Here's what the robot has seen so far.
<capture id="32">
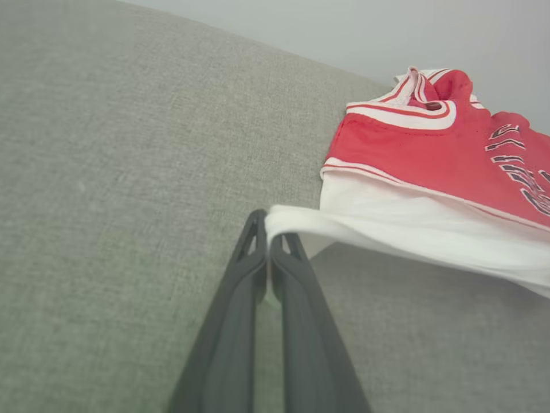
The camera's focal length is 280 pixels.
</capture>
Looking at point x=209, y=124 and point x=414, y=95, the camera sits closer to point x=209, y=124.
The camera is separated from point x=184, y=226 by 0.141 metres.
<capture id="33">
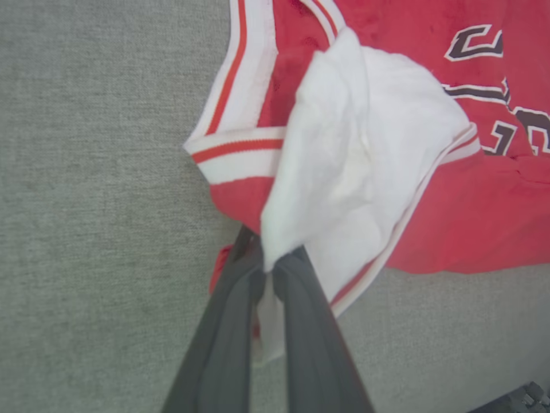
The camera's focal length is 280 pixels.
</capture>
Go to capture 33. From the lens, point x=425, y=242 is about 0.148 metres away.
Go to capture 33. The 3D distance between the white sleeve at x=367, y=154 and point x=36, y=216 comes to 0.139 metres.
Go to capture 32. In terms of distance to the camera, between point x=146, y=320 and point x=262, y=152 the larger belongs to point x=262, y=152.
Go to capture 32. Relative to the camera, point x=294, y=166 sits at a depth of 0.185 metres.
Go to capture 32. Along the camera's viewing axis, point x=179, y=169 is 0.160 metres out.
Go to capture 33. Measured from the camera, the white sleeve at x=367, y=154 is 0.112 metres away.
